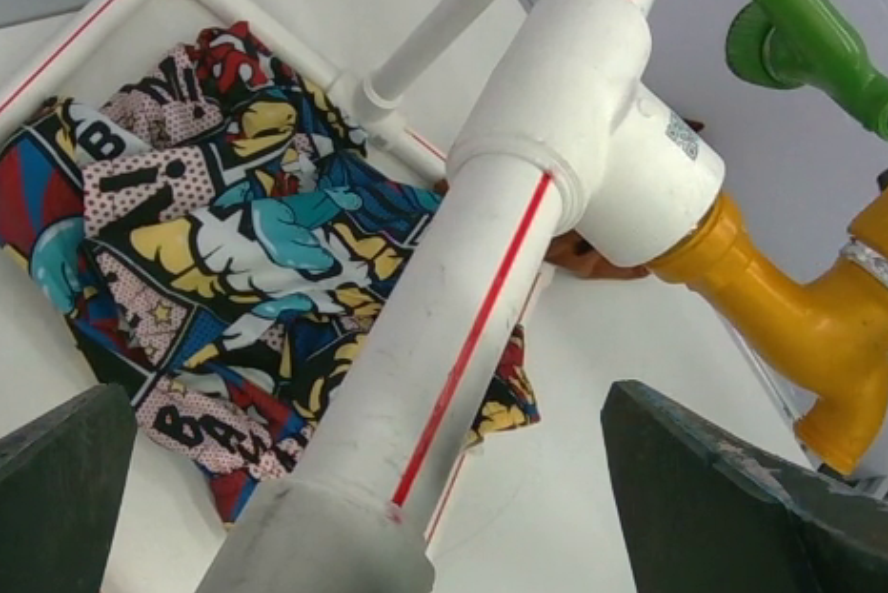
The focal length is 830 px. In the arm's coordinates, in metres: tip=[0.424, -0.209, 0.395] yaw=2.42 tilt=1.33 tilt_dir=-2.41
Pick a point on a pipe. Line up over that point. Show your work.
Pipe: at (401, 416)
Where the gripper would land: (365, 392)
Gap right in the picture ≈ 0.002 m
Gap up in the picture ≈ -0.006 m
Picture right, in the arm's axes = (cos(yaw), sin(yaw)) = (cos(2.42), sin(2.42)) = (-0.751, 0.661)
Picture up, in the arm's axes = (-sin(yaw), cos(yaw)) = (-0.661, -0.751)
Move = gap right · picture right + gap up · picture up = 0.002 · (-0.751, 0.661) + (-0.006) · (-0.661, -0.751) = (0.002, 0.006) m
New position = tip + move = (0.424, -0.209) + (0.002, 0.006) = (0.426, -0.203) m
Distance to move = √(0.002² + 0.006²) = 0.006 m
Already lined up (within 0.02 m)? 0.006 < 0.02, so yes
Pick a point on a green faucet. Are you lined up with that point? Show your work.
Green faucet: at (793, 44)
Where the gripper would land: (365, 392)
Gap right in the picture ≈ 0.192 m
Gap up in the picture ≈ 0.171 m
Picture right, in the arm's axes = (cos(yaw), sin(yaw)) = (cos(2.42), sin(2.42)) = (-0.751, 0.661)
Picture up, in the arm's axes = (-sin(yaw), cos(yaw)) = (-0.661, -0.751)
Move = gap right · picture right + gap up · picture up = 0.192 · (-0.751, 0.661) + 0.171 · (-0.661, -0.751) = (-0.257, -0.002) m
New position = tip + move = (0.424, -0.209) + (-0.257, -0.002) = (0.167, -0.211) m
Distance to move = √((-0.257)² + (-0.002)²) = 0.257 m
Lined up (within 0.02 m)? 0.257 ≥ 0.02, so no
